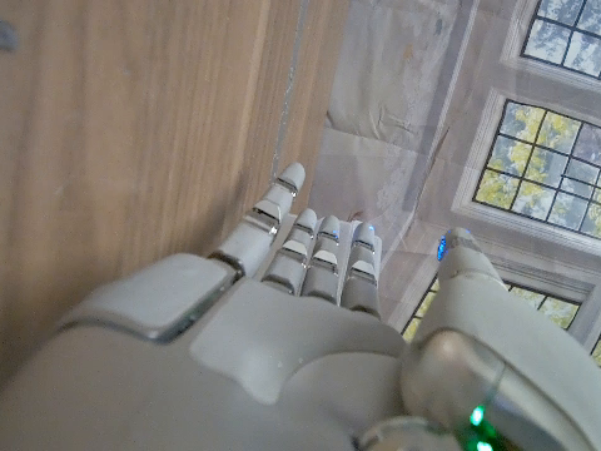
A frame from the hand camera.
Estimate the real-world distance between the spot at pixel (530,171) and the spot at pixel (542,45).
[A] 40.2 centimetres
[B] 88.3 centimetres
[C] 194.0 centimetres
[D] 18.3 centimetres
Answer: [D]
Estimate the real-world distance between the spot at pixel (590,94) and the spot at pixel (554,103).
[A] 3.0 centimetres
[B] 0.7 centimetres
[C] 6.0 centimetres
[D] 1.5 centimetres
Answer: [C]
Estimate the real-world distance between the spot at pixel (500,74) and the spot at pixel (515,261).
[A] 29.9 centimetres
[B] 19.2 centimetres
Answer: [A]
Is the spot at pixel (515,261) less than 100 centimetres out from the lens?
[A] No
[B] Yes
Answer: [B]
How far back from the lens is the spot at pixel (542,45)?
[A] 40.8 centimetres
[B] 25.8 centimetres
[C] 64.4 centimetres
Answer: [A]
